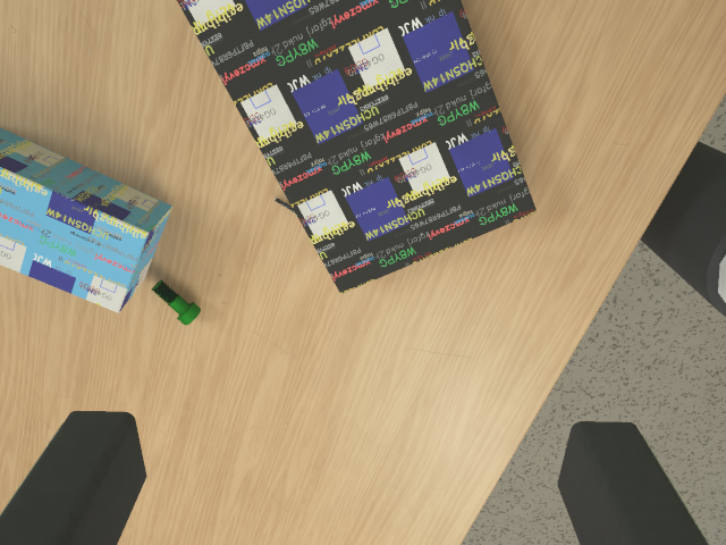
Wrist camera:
Input: I want to know how far the bolt at (177,303) is from the camera.
A) 20 centimeters B) 38 centimeters
Output: B) 38 centimeters
Input: Check whether the distance from the camera to the book at (369,124) exceeds 20 centimeters.
A) No B) Yes
Output: B) Yes
Input: Is it more than 110 centimeters from the camera to the point at (391,452)?
A) No B) Yes
Output: A) No
Input: what's the real distance the bolt at (177,303) to the box at (74,224)
A) 5 centimeters B) 9 centimeters C) 3 centimeters
Output: B) 9 centimeters
Input: Tell me if the box at (74,224) is nearer to the camera than 20 centimeters.
A) Yes B) No
Output: B) No
Input: Depth to the point at (550,224), please.
A) 37 centimeters B) 56 centimeters
Output: A) 37 centimeters
